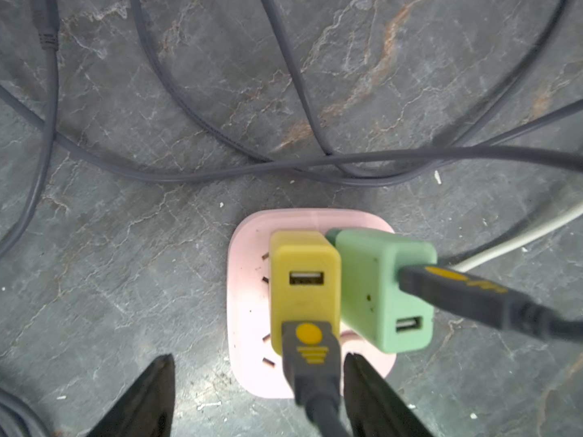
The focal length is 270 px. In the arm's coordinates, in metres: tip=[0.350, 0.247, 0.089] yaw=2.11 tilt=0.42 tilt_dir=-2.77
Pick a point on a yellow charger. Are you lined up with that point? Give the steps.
Yellow charger: at (304, 257)
Going straight down, the gripper lands at: (254, 310)
Error right in the image ≈ 0.016 m
Error up in the image ≈ 0.036 m
Image right, in the arm's axes = (cos(yaw), sin(yaw)) = (cos(2.11), sin(2.11)) = (-0.513, 0.858)
Image up, in the arm's axes = (-sin(yaw), cos(yaw)) = (-0.858, -0.513)
Move = error right * image right + error up * image up = 0.016 * (-0.513, 0.858) + 0.036 * (-0.858, -0.513) = (-0.039, -0.005) m
New position = tip + move = (0.350, 0.247) + (-0.039, -0.005) = (0.311, 0.242) m
Distance to move = sqrt((-0.039)^2 + (-0.005)^2) = 0.039 m
Lined up (within 0.02 m)? 0.039 >= 0.02, so no
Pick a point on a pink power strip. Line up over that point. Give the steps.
Pink power strip: at (256, 362)
Going straight down, the gripper lands at: (254, 310)
Error right in the image ≈ 0.000 m
Error up in the image ≈ -0.027 m
Image right, in the arm's axes = (cos(yaw), sin(yaw)) = (cos(2.11), sin(2.11)) = (-0.513, 0.858)
Image up, in the arm's axes = (-sin(yaw), cos(yaw)) = (-0.858, -0.513)
Move = error right * image right + error up * image up = 0.000 * (-0.513, 0.858) + (-0.027) * (-0.858, -0.513) = (0.023, 0.014) m
New position = tip + move = (0.350, 0.247) + (0.023, 0.014) = (0.373, 0.261) m
Distance to move = sqrt(0.023^2 + 0.014^2) = 0.027 m
Lined up before moving (within 0.02 m)? 0.027 >= 0.02, so no
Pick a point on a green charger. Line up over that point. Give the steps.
Green charger: at (386, 314)
Going straight down, the gripper lands at: (254, 310)
Error right in the image ≈ 0.046 m
Error up in the image ≈ 0.015 m
Image right, in the arm's axes = (cos(yaw), sin(yaw)) = (cos(2.11), sin(2.11)) = (-0.513, 0.858)
Image up, in the arm's axes = (-sin(yaw), cos(yaw)) = (-0.858, -0.513)
Move = error right * image right + error up * image up = 0.046 * (-0.513, 0.858) + 0.015 * (-0.858, -0.513) = (-0.036, 0.032) m
New position = tip + move = (0.350, 0.247) + (-0.036, 0.032) = (0.314, 0.279) m
Distance to move = sqrt((-0.036)^2 + 0.032^2) = 0.048 m
Lined up before moving (within 0.02 m)? 0.048 >= 0.02, so no
